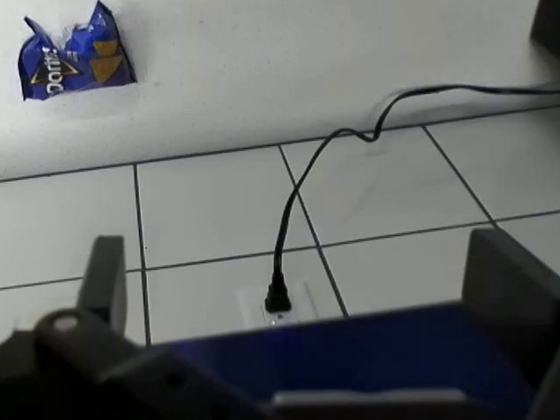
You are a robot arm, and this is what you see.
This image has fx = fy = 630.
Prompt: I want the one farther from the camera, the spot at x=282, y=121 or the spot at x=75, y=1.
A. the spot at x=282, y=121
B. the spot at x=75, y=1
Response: A. the spot at x=282, y=121

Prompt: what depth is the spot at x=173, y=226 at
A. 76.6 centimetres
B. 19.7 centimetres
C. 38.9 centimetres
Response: A. 76.6 centimetres

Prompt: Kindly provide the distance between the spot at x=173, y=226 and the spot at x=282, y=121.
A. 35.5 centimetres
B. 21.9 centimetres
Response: B. 21.9 centimetres

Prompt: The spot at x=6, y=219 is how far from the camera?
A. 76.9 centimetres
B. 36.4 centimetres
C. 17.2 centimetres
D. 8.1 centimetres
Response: A. 76.9 centimetres

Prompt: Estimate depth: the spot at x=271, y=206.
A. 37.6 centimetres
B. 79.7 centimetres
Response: B. 79.7 centimetres

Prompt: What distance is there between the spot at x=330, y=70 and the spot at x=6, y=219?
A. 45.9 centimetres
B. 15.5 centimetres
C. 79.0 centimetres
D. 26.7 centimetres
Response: A. 45.9 centimetres

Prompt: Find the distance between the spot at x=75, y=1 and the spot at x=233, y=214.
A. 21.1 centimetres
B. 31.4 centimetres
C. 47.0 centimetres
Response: B. 31.4 centimetres

